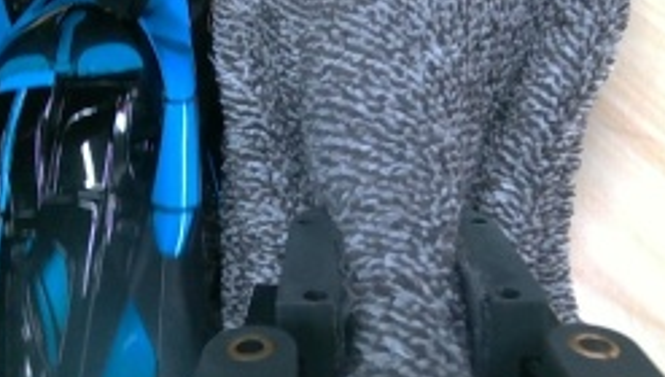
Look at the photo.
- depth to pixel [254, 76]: 0.10 m
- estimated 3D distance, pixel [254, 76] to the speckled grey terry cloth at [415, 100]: 0.03 m
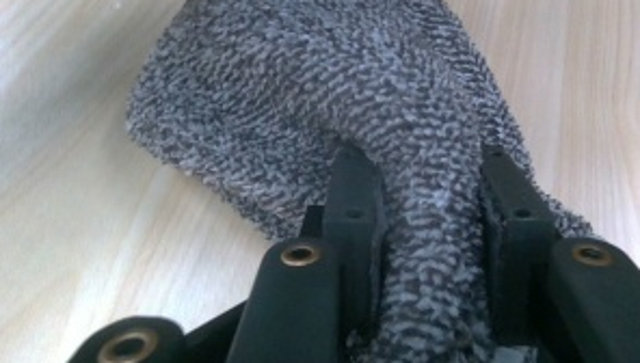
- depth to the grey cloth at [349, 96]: 0.09 m
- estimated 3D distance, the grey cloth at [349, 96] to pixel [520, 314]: 0.05 m
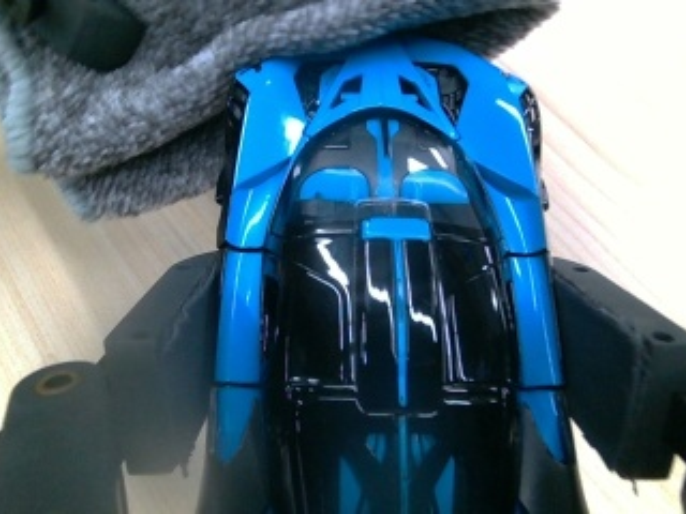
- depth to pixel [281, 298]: 0.08 m
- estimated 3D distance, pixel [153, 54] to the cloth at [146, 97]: 0.01 m
